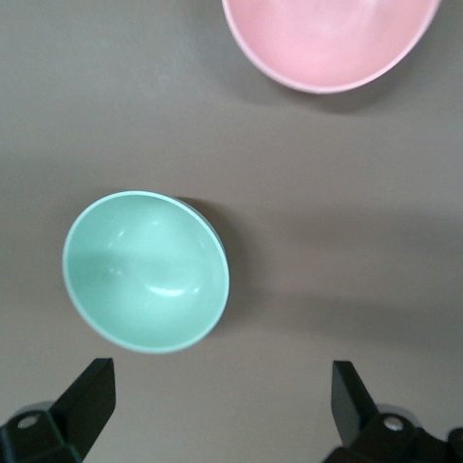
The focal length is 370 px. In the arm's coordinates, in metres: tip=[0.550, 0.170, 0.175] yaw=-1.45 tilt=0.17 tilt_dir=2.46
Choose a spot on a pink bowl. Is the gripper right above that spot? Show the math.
Pink bowl: pixel (316, 45)
Spot straight below the gripper: (261, 254)
Offset right in the picture ≈ 0.043 m
Offset up in the picture ≈ 0.166 m
Picture right, in the arm's axes = (cos(yaw), sin(yaw)) = (cos(-1.45), sin(-1.45)) = (0.121, -0.993)
Picture up, in the arm's axes = (-sin(yaw), cos(yaw)) = (0.993, 0.121)
Move = offset right × picture right + offset up × picture up = 0.043 × (0.121, -0.993) + 0.166 × (0.993, 0.121) = (0.170, -0.023) m
New position = tip + move = (0.550, 0.170) + (0.170, -0.023) = (0.720, 0.147) m
Length of the move = √(0.170² + (-0.023)²) = 0.172 m
Lined up (within 0.02 m)? 0.172 ≥ 0.02, so no
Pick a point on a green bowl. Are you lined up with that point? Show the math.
Green bowl: pixel (147, 274)
Spot straight below the gripper: (261, 254)
Offset right in the picture ≈ -0.105 m
Offset up in the picture ≈ -0.020 m
Picture right, in the arm's axes = (cos(yaw), sin(yaw)) = (cos(-1.45), sin(-1.45)) = (0.121, -0.993)
Picture up, in the arm's axes = (-sin(yaw), cos(yaw)) = (0.993, 0.121)
Move = offset right × picture right + offset up × picture up = -0.105 × (0.121, -0.993) + (-0.020) × (0.993, 0.121) = (-0.033, 0.102) m
New position = tip + move = (0.550, 0.170) + (-0.033, 0.102) = (0.517, 0.272) m
Length of the move = √((-0.033)² + 0.102²) = 0.107 m
Lined up (within 0.02 m)? 0.107 ≥ 0.02, so no
